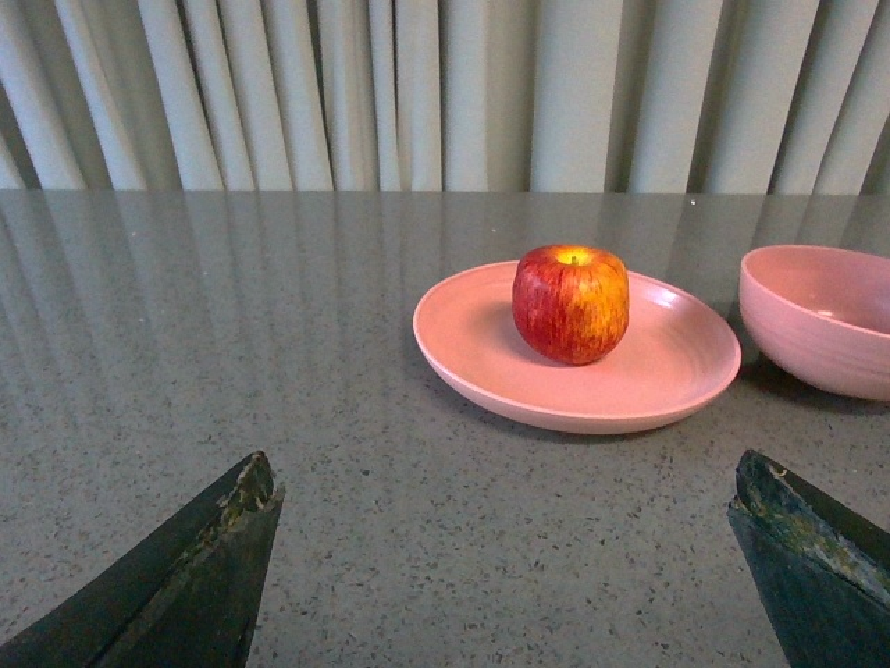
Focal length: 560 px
In a list sorted by increasing x-coordinate, would an object exactly at the image centre come after or before the plate at 675,361? Answer: Before
Suppose the gripper grabbed at its current spot and missed the apple; from the camera's view, was the miss to the left or right of the apple? Answer: Left
Which half of the frame is the better place to drop a tool that must not touch the part of the plate at 675,361, right or left? Answer: Left
